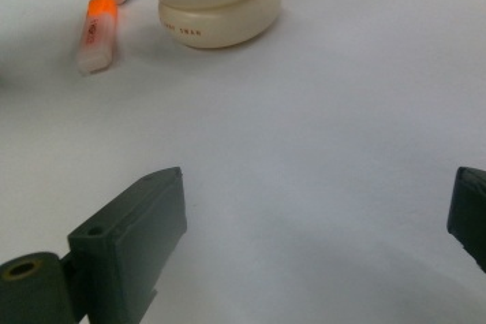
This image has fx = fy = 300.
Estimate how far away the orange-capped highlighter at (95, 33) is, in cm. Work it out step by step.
Physical span ≈ 2.7 cm
Edge pixels: (83, 31), (115, 37)
Span in the image = √((115 - 83)² + (37 - 31)²) = 33 px
Depth = focal length × physical span / span in the image = 300 × 2.7 / 33 = 24.5 cm
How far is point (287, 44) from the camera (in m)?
0.229
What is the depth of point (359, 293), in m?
0.118
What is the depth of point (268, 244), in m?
0.135
